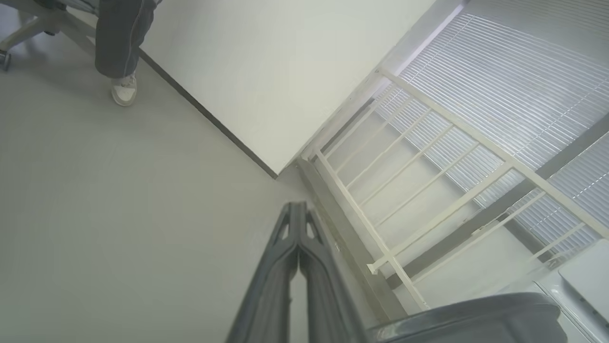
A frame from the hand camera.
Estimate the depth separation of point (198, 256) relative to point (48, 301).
30.5 centimetres
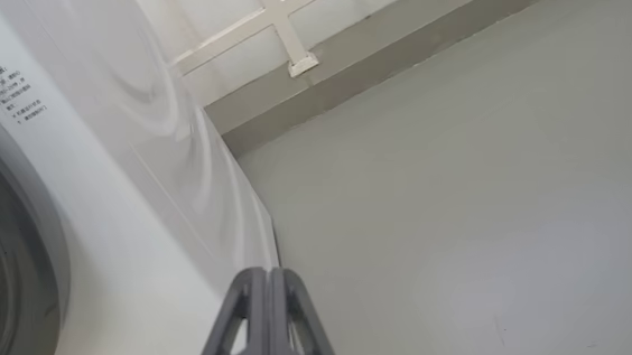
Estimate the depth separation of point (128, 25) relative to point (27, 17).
23.5 centimetres
